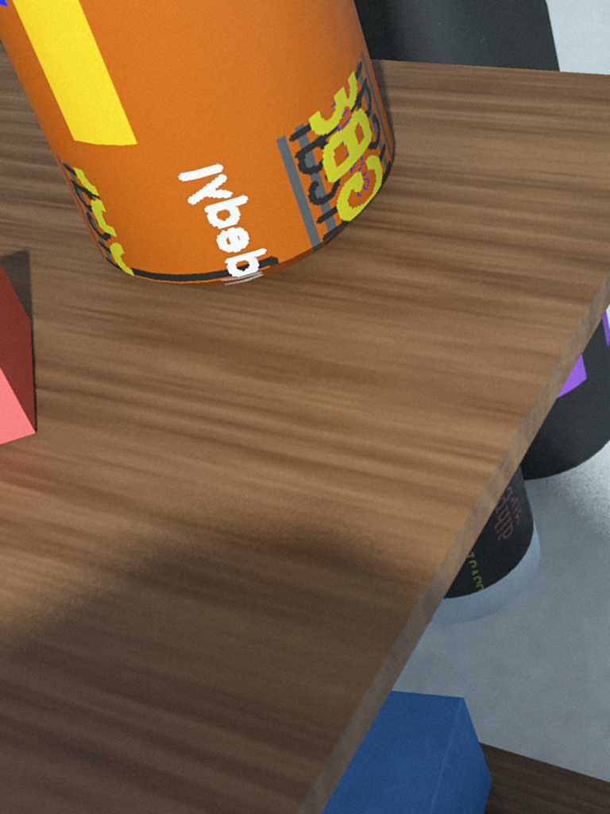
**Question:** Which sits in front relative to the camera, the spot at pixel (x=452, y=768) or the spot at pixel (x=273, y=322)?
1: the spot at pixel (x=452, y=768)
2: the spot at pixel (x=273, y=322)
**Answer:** 2

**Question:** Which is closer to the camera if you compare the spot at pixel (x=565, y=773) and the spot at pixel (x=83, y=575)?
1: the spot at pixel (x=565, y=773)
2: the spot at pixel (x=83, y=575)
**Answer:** 2

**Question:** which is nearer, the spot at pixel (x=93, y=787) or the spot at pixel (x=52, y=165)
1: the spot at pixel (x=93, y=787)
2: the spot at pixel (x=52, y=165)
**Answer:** 1

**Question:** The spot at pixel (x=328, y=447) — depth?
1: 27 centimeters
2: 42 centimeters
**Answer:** 1

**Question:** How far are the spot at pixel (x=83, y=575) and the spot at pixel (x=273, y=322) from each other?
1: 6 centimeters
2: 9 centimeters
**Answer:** 1

